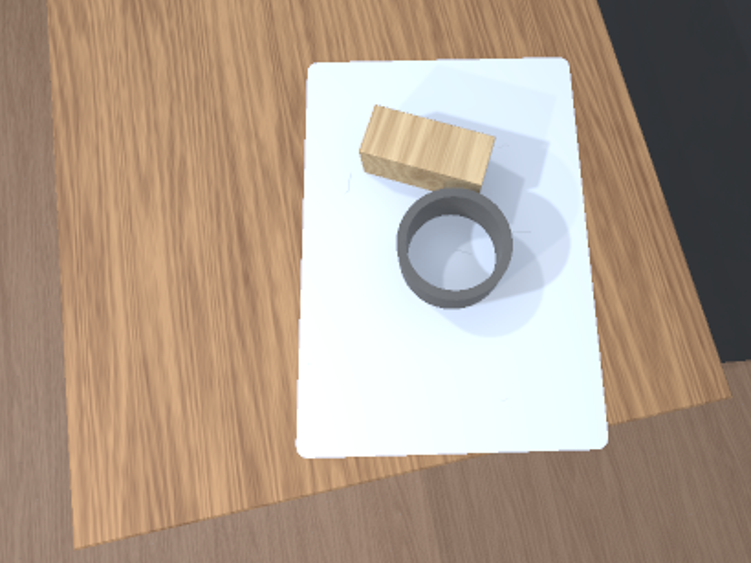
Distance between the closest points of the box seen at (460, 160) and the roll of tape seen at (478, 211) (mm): 7
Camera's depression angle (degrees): 78
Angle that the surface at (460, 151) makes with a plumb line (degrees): 90
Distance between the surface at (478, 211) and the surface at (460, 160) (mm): 45
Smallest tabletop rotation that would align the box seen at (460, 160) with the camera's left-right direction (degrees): 18
